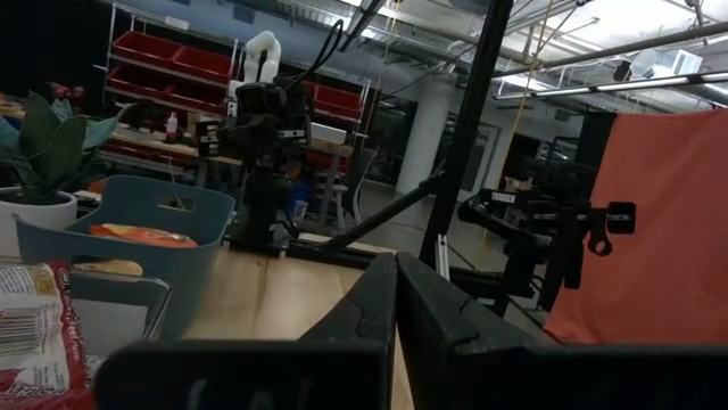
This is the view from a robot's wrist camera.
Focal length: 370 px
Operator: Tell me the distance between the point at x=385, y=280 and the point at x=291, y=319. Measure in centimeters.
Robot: 45.5cm.
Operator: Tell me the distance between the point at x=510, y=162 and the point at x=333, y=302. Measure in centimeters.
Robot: 470.2cm.
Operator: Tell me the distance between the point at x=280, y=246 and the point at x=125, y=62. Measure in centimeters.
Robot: 357.2cm.
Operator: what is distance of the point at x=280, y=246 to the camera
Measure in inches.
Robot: 28.8in.
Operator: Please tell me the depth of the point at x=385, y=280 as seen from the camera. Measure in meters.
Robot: 0.084m.
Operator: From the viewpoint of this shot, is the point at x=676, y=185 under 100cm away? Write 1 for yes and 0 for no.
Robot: 0
